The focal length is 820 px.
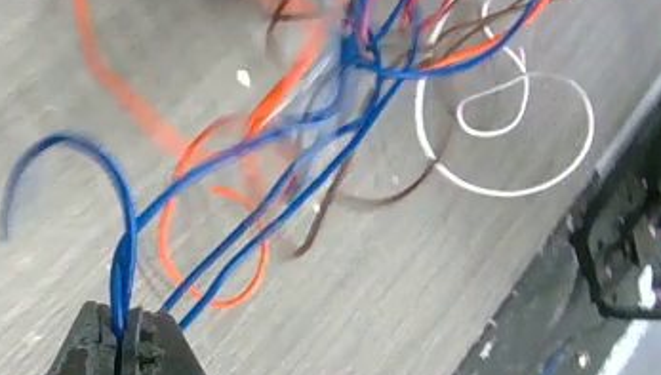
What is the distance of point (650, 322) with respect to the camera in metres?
0.576

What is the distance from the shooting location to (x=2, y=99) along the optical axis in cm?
21.6

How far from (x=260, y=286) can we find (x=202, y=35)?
9.3 cm

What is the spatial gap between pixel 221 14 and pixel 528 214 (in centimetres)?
22.8

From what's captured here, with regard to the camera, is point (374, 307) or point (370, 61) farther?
point (374, 307)

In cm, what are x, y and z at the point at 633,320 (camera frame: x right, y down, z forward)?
(18.0, 8.3, 55.3)

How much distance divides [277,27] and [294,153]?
0.046 meters

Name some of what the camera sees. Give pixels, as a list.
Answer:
- blue strand (239,231)

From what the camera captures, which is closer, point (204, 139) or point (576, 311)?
point (204, 139)

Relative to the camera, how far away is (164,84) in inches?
10.22

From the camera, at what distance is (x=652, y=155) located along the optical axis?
1.743 ft

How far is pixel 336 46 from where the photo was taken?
12.67 inches

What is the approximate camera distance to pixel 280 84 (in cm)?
30.1

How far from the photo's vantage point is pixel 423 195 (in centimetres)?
37.4

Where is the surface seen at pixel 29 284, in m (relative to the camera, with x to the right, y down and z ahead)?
(-0.087, 0.028, 0.227)

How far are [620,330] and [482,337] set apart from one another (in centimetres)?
14.9

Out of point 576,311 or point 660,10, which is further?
point 660,10

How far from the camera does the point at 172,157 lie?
265mm
